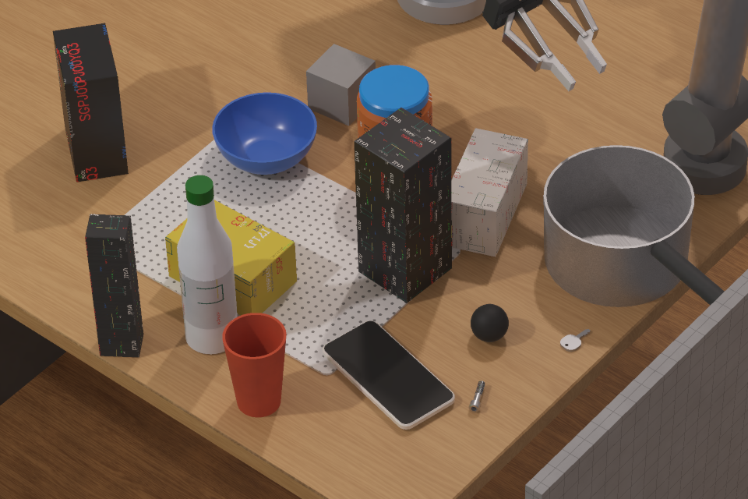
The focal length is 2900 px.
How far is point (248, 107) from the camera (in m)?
3.486
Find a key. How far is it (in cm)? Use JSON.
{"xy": [573, 341], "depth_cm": 324.1}
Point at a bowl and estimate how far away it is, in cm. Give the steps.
Pixel: (264, 132)
Edge pixels: (213, 133), (315, 133)
Apparent size = 315 - 213 = 102 px
Actual size ≈ 12.2 cm
Distance = focal length * actual size / apparent size = 2900 * 12.2 / 102 = 346.9 cm
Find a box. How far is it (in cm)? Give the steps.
Pixel: (403, 204)
Edge pixels: (402, 107), (402, 299)
Apparent size = 299 - 107 = 192 px
Actual size ≈ 22.4 cm
Distance = focal length * actual size / apparent size = 2900 * 22.4 / 192 = 338.3 cm
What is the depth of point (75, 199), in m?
3.427
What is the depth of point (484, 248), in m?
3.336
